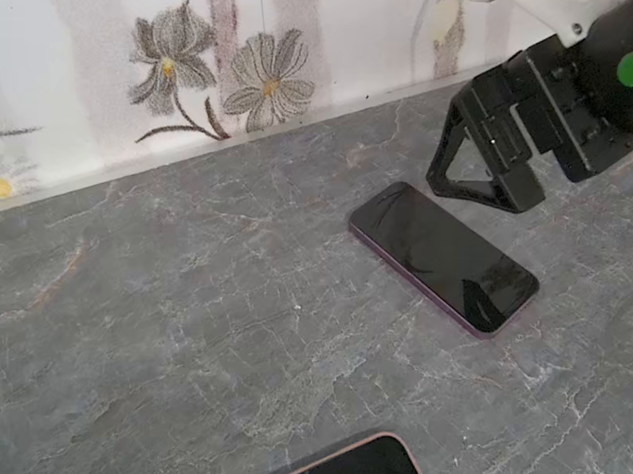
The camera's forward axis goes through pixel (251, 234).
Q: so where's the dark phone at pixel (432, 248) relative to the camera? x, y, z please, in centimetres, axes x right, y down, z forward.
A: 12.9, 1.1, 43.0
